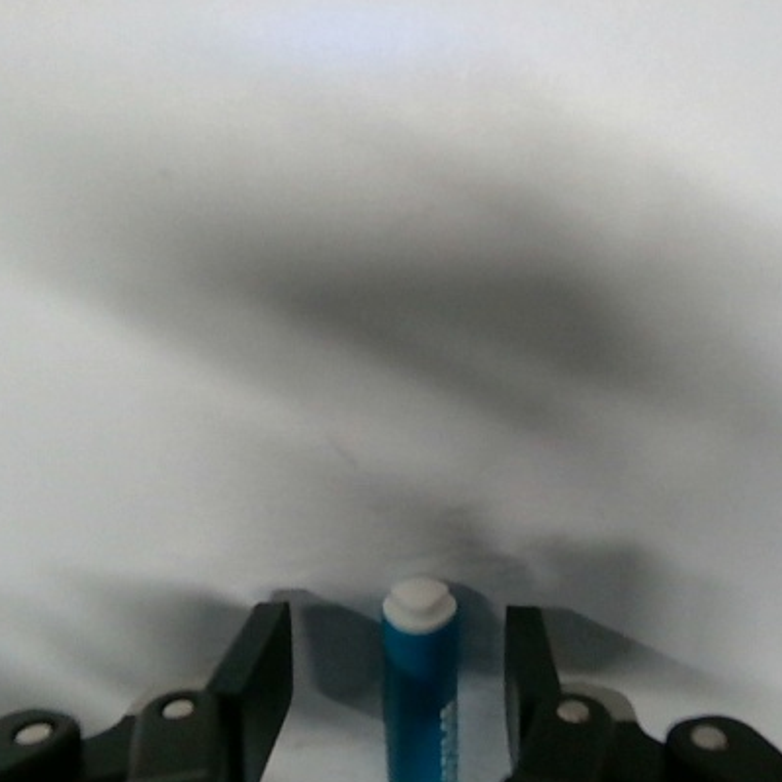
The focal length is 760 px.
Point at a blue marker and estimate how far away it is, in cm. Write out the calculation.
Position in the image: (415, 714)
Edge pixels: (384, 709), (456, 709)
Apparent span = 456 - 384 = 72 px
True span ~ 1.5 cm
Distance = focal length * true span / apparent span = 760 * 1.5 / 72 = 15.8 cm
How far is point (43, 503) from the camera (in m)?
0.161
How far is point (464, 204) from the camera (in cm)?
14.2
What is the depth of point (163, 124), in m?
0.141
